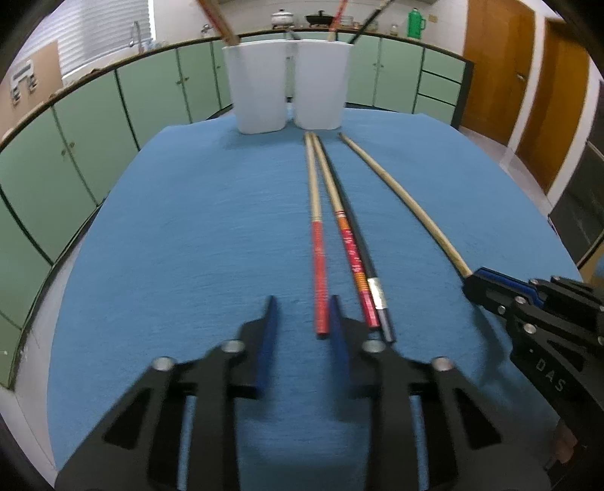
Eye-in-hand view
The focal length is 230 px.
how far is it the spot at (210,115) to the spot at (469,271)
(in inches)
79.5 inches
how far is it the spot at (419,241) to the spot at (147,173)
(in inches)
11.3 inches
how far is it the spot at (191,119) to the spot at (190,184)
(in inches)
65.1 inches
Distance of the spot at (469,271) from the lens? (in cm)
12.4 centimetres
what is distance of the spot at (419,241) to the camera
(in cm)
14.8 centimetres
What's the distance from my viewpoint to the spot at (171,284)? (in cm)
12.7 centimetres
